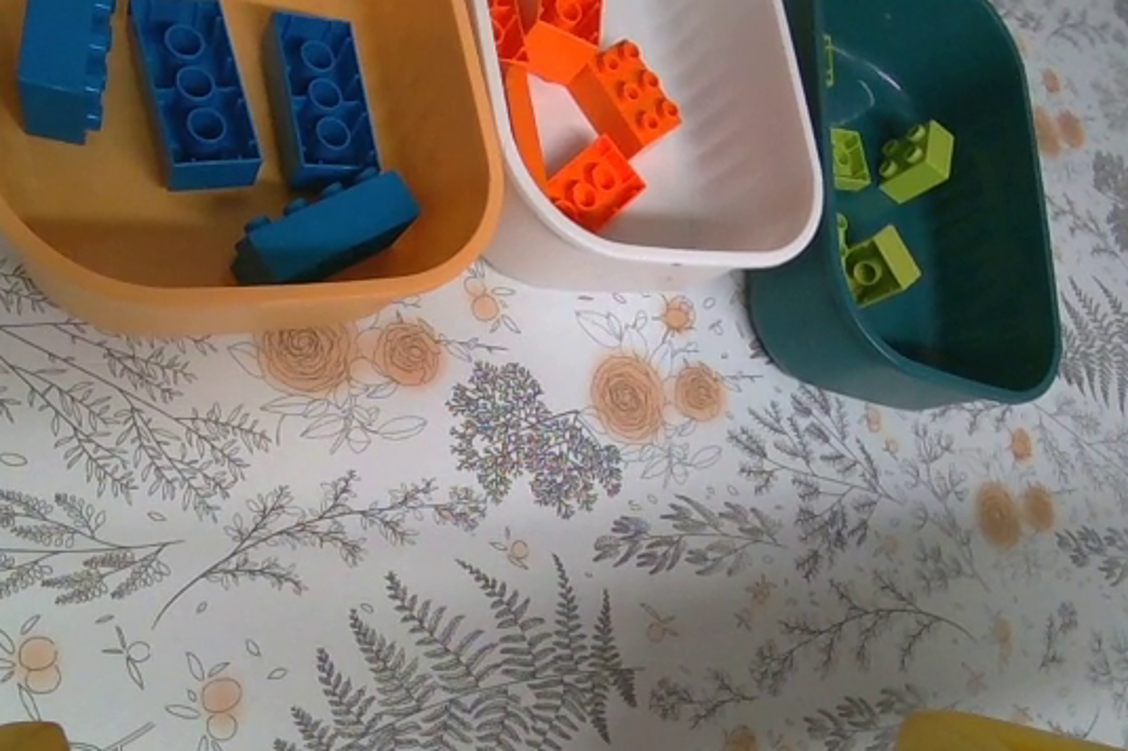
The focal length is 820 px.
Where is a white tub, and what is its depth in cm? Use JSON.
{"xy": [728, 203], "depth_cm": 39.7}
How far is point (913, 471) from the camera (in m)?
0.45
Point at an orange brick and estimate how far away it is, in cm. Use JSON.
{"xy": [616, 91], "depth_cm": 37.6}
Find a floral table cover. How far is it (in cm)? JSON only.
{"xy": [439, 621], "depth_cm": 31.1}
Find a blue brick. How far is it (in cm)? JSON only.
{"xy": [186, 55], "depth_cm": 28.4}
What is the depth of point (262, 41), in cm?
31.8
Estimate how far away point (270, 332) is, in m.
0.31
